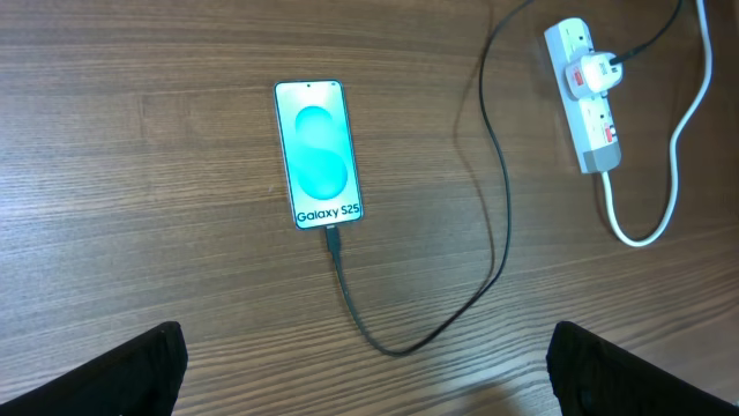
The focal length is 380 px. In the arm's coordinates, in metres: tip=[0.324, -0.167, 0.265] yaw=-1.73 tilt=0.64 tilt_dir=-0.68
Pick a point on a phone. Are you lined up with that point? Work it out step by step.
Phone: pixel (325, 194)
Spot straight below the gripper: (265, 268)
Offset right in the picture ~ 0.055 m
Offset up in the picture ~ 0.074 m
Picture right, in the arm's axes = (cos(yaw), sin(yaw)) = (cos(-1.73), sin(-1.73)) = (-0.159, -0.987)
Picture up, in the arm's axes = (-sin(yaw), cos(yaw)) = (0.987, -0.159)
Move = offset right * picture right + offset up * picture up = 0.055 * (-0.159, -0.987) + 0.074 * (0.987, -0.159) = (0.064, -0.066) m
New position = tip + move = (0.324, -0.167) + (0.064, -0.066) = (0.388, -0.233) m
Length of the move = sqrt(0.064**2 + (-0.066)**2) = 0.092 m
Lined up (within 0.02 m)? 0.092 >= 0.02, so no
